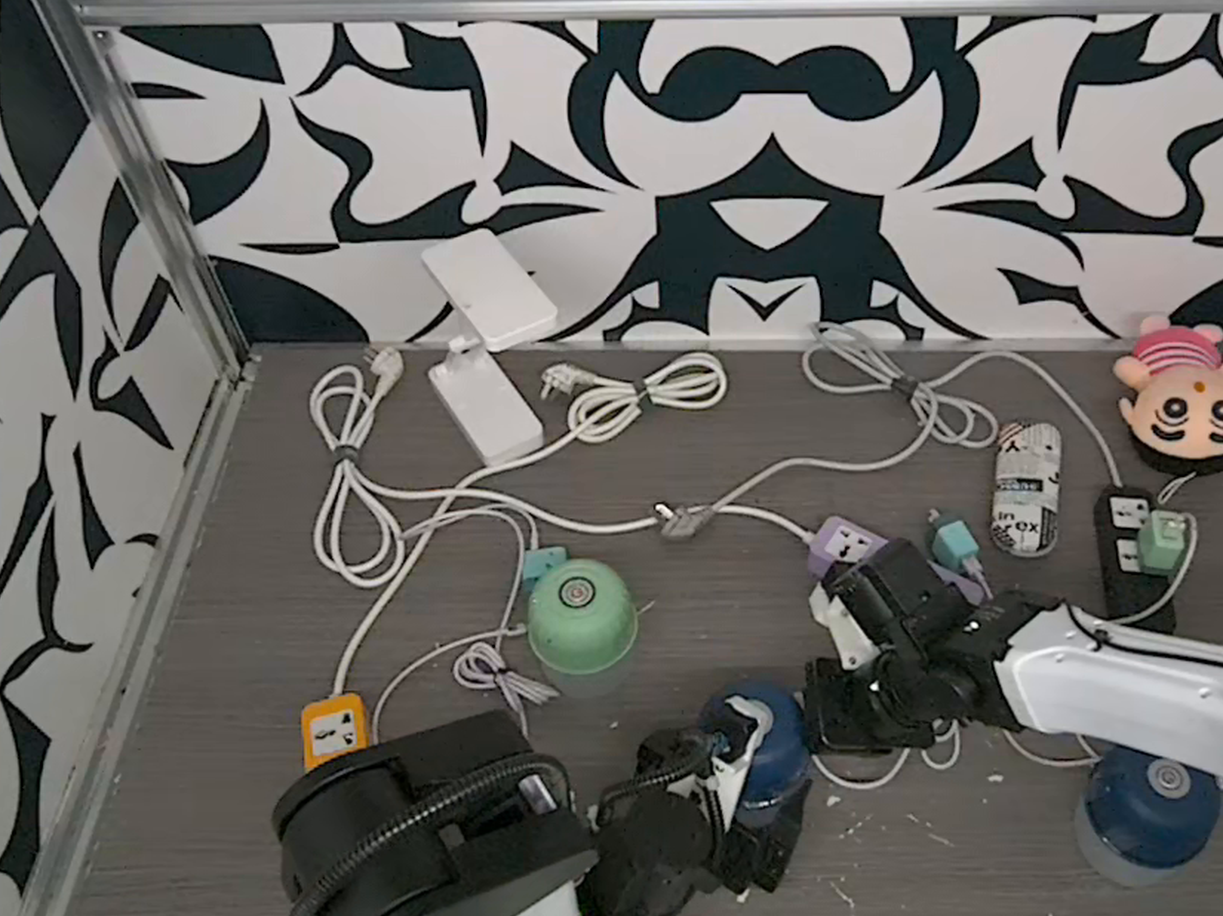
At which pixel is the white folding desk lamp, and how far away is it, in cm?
(497, 307), 91.0 cm
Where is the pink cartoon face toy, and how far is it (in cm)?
(1185, 406), 106.5 cm
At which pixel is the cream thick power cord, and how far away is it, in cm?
(682, 520), 104.9 cm
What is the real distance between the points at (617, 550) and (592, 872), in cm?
54.4
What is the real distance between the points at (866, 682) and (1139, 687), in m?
0.251
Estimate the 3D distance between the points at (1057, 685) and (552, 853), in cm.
28.8
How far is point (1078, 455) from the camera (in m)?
1.131
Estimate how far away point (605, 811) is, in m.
0.695
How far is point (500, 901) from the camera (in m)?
0.496
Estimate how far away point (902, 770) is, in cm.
89.3
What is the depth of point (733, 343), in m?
1.236
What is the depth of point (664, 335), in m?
1.246
